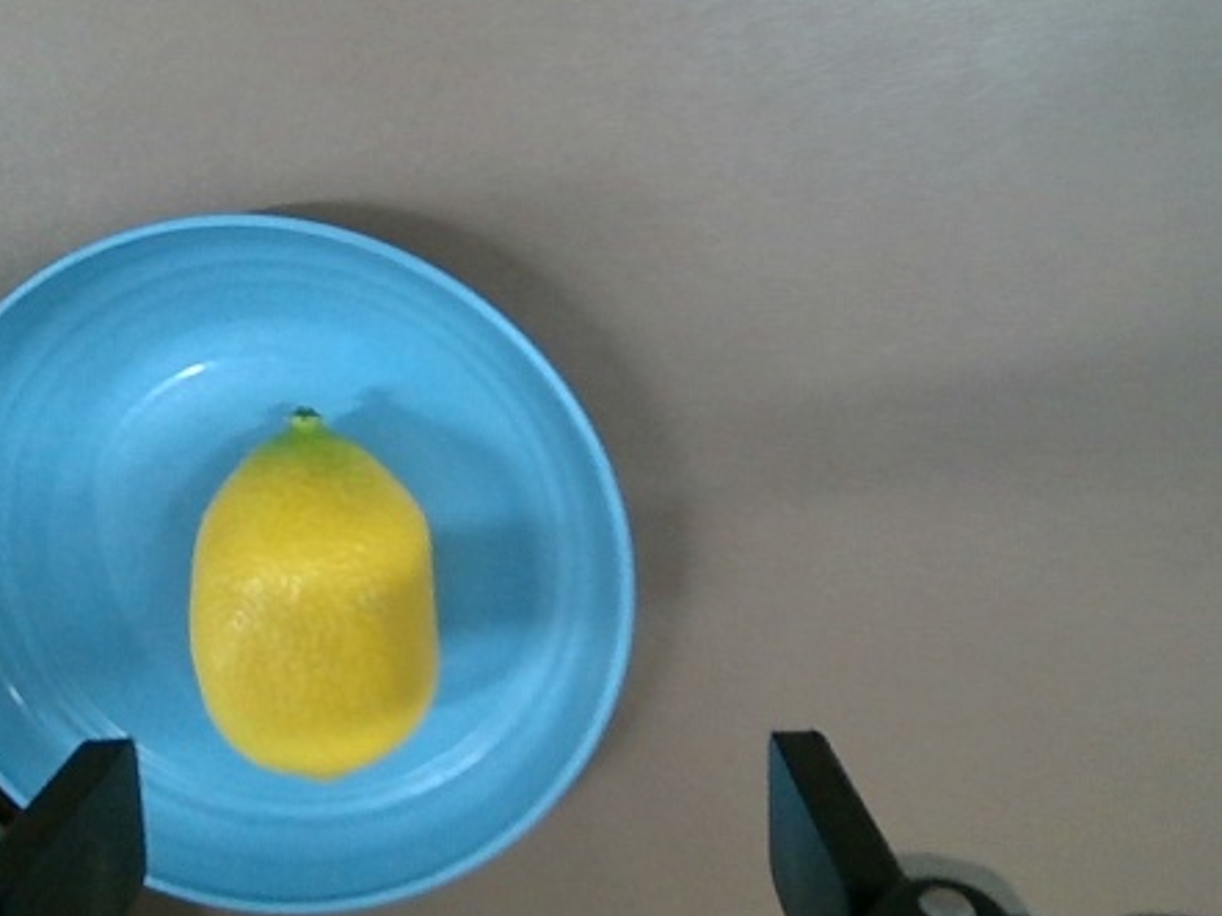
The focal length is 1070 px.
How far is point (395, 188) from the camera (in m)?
0.282
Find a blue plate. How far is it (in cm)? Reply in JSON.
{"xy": [28, 525], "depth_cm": 29.4}
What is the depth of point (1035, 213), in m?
0.272
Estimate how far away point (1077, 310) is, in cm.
27.7
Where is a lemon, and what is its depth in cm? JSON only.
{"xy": [315, 600], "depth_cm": 24.1}
